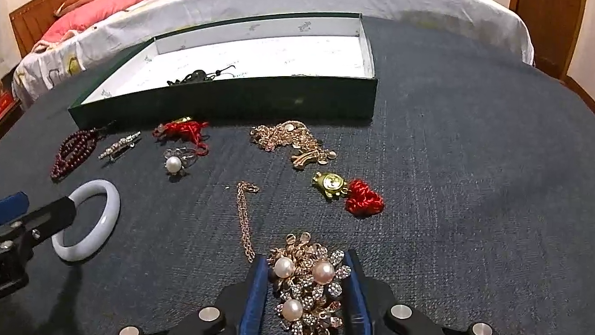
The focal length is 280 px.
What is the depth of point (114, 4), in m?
0.90
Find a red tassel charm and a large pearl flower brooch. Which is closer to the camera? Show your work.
Red tassel charm: pixel (362, 201), depth ≈ 14.3 cm
Large pearl flower brooch: pixel (307, 276), depth ≈ 11.7 cm
Depths: 11.7 < 14.3
Closer: large pearl flower brooch
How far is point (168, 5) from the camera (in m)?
0.53
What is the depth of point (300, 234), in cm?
14.2
